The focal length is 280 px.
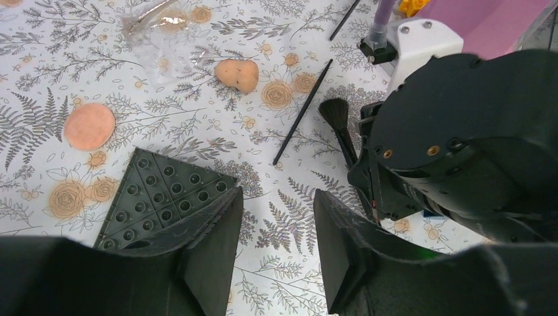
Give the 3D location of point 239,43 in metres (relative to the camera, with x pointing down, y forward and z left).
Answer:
(-0.160, 0.383, 0.055)

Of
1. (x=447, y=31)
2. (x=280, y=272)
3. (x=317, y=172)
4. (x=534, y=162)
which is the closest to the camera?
(x=534, y=162)

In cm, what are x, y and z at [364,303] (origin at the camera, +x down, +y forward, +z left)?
(3.1, 6.2, -1.9)

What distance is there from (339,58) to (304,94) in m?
0.073

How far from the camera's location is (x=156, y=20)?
1.268 feet

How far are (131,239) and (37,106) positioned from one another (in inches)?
8.48

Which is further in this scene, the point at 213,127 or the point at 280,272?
the point at 213,127

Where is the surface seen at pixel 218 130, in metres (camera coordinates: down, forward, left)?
(-0.038, 0.353, 0.077)

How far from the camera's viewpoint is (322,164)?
1.137 feet

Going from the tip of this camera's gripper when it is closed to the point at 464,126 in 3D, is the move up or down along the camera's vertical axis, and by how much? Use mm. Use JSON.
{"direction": "up", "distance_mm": 31}

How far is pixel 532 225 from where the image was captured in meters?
0.125

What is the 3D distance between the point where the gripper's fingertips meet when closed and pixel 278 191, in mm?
188

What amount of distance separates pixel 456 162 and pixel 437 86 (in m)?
0.034

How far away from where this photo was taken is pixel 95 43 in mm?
376

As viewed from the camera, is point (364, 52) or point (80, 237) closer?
point (364, 52)

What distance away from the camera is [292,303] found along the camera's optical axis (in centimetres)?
30.8

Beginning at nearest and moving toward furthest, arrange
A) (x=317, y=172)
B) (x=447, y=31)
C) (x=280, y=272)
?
(x=447, y=31) < (x=280, y=272) < (x=317, y=172)

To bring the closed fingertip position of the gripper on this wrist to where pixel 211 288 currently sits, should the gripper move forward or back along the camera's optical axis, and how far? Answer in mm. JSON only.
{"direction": "back", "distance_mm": 66}

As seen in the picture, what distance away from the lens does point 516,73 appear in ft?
0.300

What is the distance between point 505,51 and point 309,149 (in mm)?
236

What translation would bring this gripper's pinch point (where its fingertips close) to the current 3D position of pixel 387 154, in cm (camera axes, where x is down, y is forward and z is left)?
(-2.2, -1.5, -5.3)

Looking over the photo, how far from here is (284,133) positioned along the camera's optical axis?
355 millimetres

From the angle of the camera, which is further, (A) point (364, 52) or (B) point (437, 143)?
(A) point (364, 52)

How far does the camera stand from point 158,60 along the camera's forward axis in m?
0.373

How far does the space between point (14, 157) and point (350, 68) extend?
432mm

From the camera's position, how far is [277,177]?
341 millimetres

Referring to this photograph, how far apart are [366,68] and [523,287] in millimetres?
387
